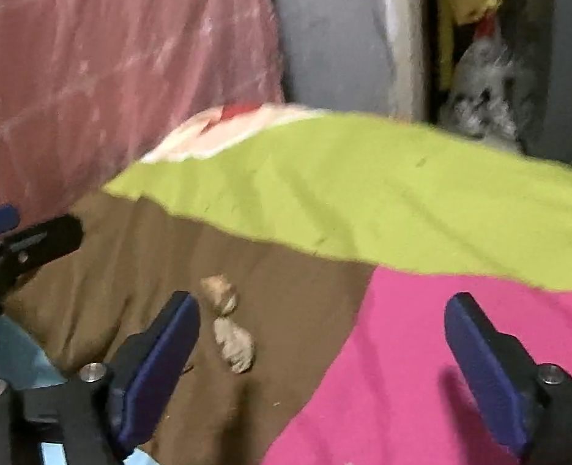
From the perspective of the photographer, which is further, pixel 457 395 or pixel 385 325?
pixel 385 325

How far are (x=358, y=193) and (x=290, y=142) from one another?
9.4 centimetres

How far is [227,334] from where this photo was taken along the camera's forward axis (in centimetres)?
17.5

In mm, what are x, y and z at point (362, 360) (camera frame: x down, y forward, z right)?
(58, 161, 33)

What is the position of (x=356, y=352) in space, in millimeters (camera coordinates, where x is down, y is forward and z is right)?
(56, 165, 31)

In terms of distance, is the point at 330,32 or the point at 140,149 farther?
the point at 330,32

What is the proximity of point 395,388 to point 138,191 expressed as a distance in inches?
10.29

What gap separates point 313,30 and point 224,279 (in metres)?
0.595

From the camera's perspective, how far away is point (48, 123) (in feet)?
0.991

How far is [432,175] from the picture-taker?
0.830 ft

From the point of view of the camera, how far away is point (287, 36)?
0.667 meters

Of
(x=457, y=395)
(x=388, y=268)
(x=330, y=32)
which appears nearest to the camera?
(x=457, y=395)

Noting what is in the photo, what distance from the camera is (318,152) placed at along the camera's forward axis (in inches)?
11.86

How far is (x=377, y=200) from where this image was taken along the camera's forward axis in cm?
24.4

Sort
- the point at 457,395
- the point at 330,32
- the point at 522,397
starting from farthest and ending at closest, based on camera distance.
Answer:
the point at 330,32 → the point at 457,395 → the point at 522,397

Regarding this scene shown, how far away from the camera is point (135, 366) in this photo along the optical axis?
79 millimetres

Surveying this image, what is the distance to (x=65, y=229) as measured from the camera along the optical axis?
15.4 cm

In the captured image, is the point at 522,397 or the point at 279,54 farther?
the point at 279,54

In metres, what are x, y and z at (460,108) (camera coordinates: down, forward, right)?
(-0.483, 1.317, 0.688)

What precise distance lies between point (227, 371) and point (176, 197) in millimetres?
165

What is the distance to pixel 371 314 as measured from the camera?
0.179 meters

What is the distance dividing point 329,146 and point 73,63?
10.57 inches

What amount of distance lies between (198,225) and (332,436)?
172 millimetres
